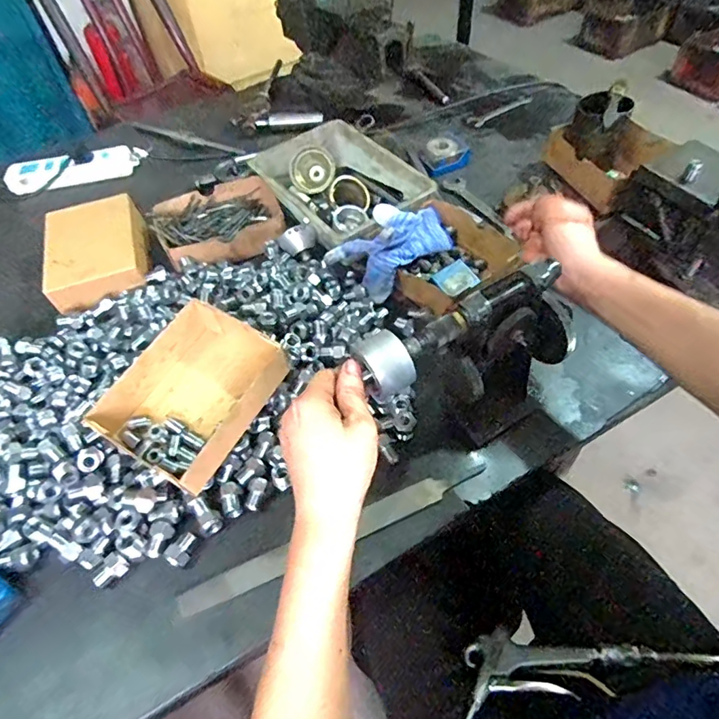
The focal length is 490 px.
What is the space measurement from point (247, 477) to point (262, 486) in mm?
18

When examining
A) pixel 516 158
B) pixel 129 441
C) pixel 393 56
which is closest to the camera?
pixel 129 441

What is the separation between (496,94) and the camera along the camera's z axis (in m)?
0.954

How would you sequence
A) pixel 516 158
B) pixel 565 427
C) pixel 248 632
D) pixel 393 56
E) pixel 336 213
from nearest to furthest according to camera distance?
1. pixel 248 632
2. pixel 565 427
3. pixel 336 213
4. pixel 516 158
5. pixel 393 56

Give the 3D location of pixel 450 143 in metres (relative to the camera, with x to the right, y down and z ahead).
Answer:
(0.149, -0.356, 0.804)

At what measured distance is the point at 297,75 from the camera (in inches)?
40.59

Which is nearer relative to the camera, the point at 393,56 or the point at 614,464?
the point at 393,56

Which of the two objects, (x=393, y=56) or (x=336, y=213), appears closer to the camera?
(x=336, y=213)

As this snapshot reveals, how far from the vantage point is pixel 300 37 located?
3.358ft

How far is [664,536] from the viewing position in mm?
1037

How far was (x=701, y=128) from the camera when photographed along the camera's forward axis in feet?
6.983

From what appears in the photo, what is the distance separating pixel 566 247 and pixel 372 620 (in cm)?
45.3

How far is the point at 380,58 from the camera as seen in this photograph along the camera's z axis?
0.925 meters

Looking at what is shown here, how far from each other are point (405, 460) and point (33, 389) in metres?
0.436

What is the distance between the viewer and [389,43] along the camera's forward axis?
0.908 m

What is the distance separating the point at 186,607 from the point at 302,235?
473 mm

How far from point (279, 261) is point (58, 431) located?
13.39 inches

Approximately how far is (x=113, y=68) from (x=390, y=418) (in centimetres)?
184.8

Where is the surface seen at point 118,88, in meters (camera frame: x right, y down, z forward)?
(-0.860, -0.969, 1.744)

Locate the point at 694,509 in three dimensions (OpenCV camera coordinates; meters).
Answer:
(0.712, 0.318, 1.038)

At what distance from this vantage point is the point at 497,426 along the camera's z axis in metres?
0.507

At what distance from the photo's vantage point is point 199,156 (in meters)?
0.859

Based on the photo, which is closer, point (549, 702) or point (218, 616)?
point (218, 616)
